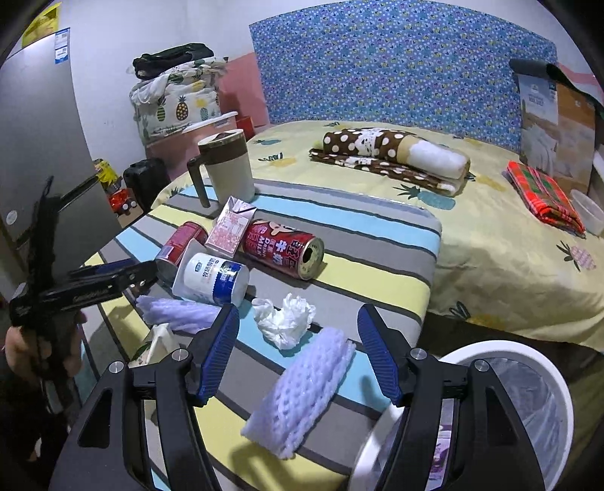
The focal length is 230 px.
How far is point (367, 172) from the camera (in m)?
0.650
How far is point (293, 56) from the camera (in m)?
1.064
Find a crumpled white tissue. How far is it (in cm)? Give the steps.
Position in the image: (285, 321)
Opposite edges: (257, 326), (313, 317)
Apparent size = √((313 - 257)² + (326 - 317)²) = 57 px
True size ≈ 4.9 cm
Depth = focal length × true size / apparent size = 230 × 4.9 / 57 = 19.8 cm
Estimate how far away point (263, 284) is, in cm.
26.3
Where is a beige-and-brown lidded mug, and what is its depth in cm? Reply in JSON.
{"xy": [227, 170], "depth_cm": 37.0}
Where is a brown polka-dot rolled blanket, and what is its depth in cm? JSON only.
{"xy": [381, 153], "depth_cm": 60.9}
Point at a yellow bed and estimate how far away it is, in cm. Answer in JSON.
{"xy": [491, 246], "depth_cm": 34.4}
